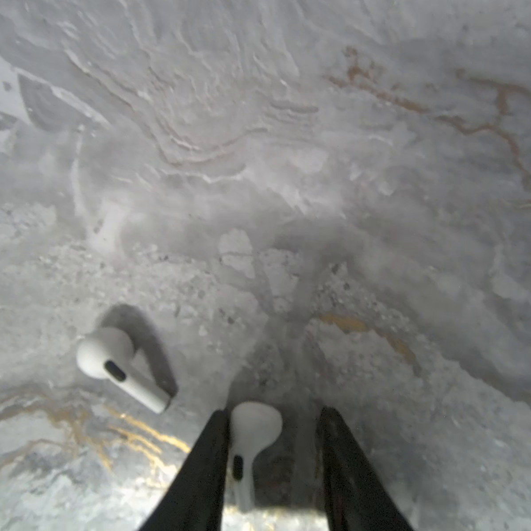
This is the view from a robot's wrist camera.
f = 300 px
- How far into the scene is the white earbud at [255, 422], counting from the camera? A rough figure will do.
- I'd estimate 4 in.
